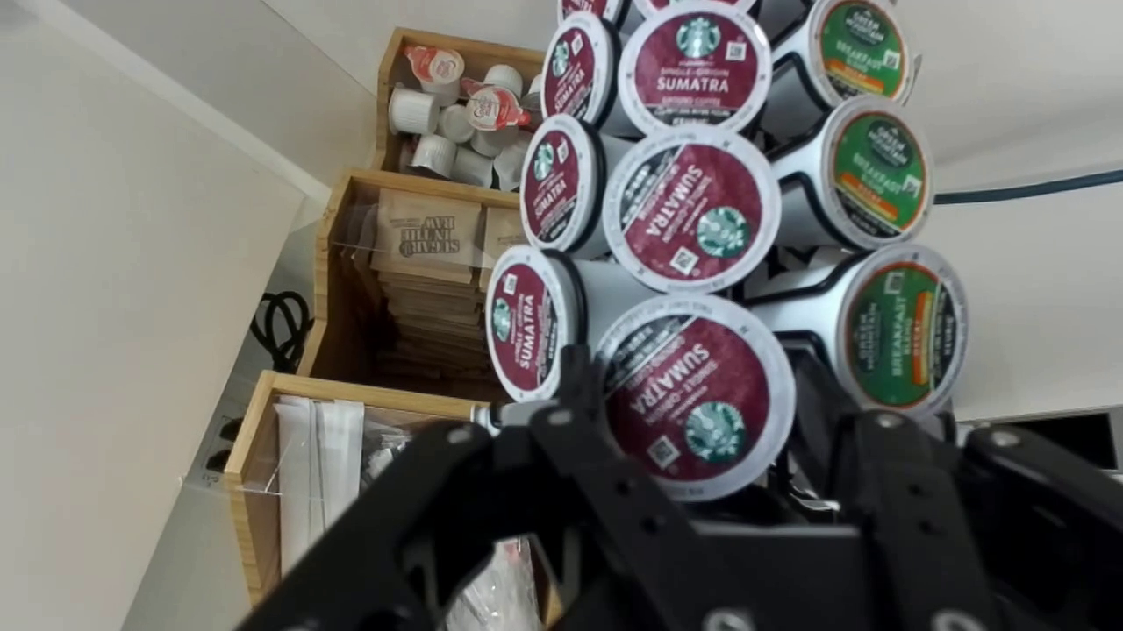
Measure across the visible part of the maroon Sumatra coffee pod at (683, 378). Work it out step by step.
Physical size ≈ 4.7 cm
Edge pixels: (619, 317), (772, 462)
Apparent size = √((772 − 619)² + (462 − 317)²) = 211 px
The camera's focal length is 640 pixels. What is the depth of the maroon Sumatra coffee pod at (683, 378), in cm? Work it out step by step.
Depth = focal length × physical size / apparent size = 640 × 4.7 / 211 = 14.3 cm
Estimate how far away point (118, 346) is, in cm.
35.5
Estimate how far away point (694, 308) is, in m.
0.146
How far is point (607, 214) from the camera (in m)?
0.162
